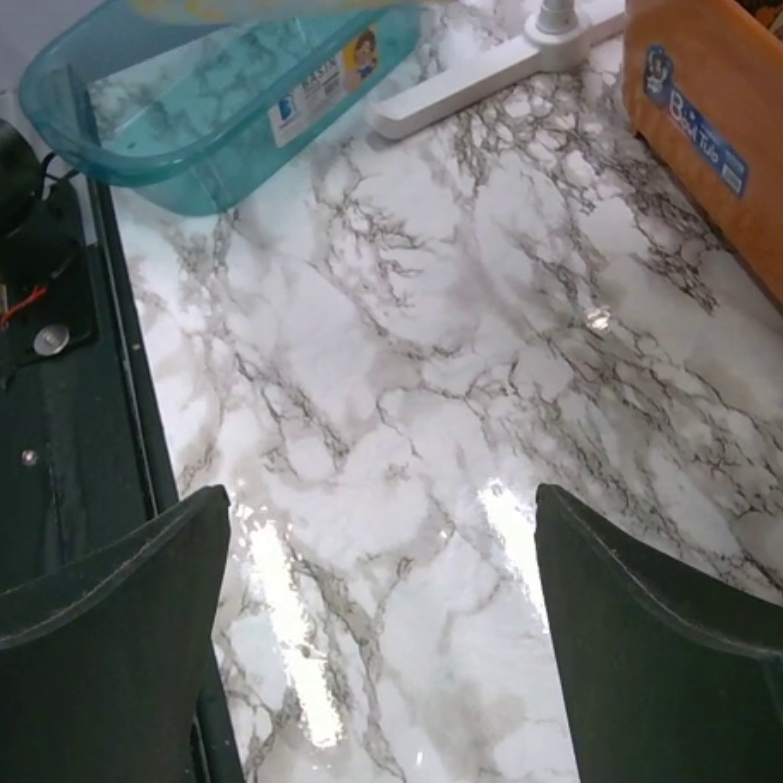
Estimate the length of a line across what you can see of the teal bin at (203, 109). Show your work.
Physical size ~ 26.6 cm
Opposite edges: (22, 105), (343, 110)
Size in the image = sqrt((343 - 22)**2 + (110 - 105)**2) = 321 px
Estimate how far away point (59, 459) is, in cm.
48.2
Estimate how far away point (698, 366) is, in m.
0.433
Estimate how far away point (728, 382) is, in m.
0.424
